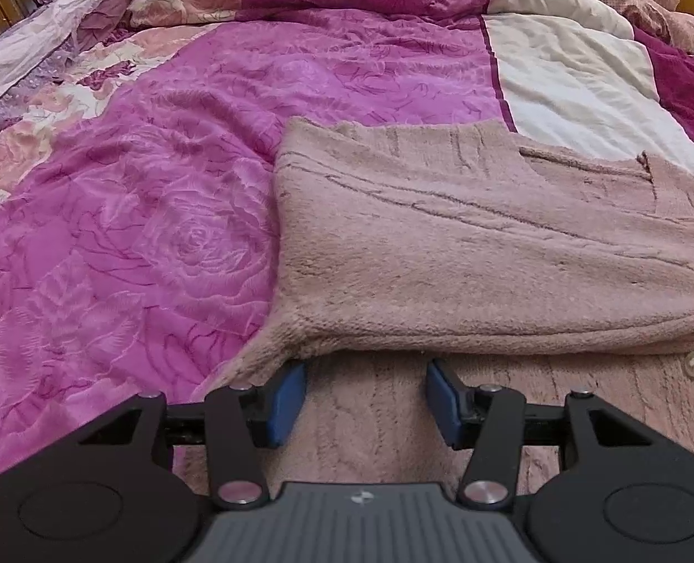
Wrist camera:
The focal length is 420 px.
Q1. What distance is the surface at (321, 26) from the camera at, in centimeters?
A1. The depth is 52 centimeters.

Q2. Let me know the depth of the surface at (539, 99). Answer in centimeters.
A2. That's 37 centimeters.

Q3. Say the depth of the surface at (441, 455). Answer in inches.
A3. That's 6 inches.

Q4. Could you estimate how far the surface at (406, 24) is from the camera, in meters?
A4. Roughly 0.53 meters.

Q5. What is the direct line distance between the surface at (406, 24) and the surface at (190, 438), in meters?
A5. My estimate is 0.62 meters.

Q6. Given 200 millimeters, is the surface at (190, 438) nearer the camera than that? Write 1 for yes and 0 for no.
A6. 1

